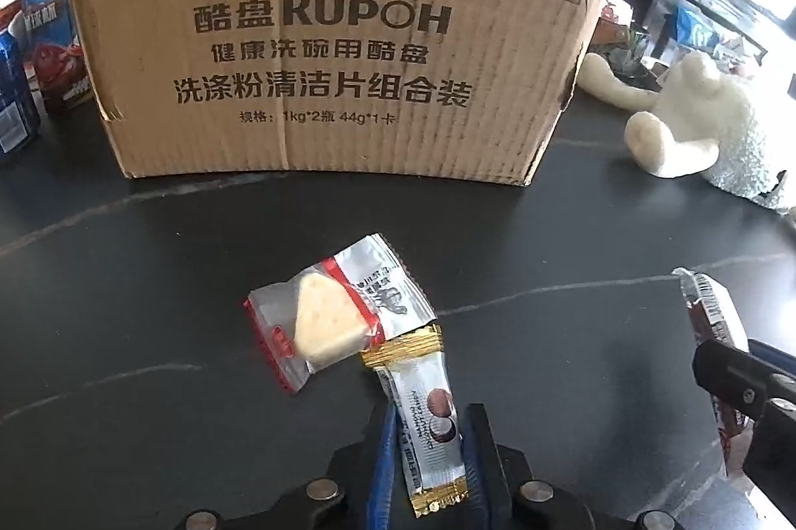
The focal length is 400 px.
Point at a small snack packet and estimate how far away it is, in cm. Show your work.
Pixel: (409, 364)
Opposite edges: (398, 337), (455, 503)
Span in the image = √((455 - 398)² + (503 - 337)²) = 176 px
Actual span ≈ 5.8 cm
Distance = focal length · actual span / span in the image = 400 · 5.8 / 176 = 13.2 cm
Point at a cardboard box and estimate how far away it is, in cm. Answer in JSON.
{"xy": [376, 21], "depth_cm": 12.4}
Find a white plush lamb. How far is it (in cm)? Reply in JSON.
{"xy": [733, 130], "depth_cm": 22.9}
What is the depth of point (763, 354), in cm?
11.8
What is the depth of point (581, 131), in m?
0.272
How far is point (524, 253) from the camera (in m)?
0.184
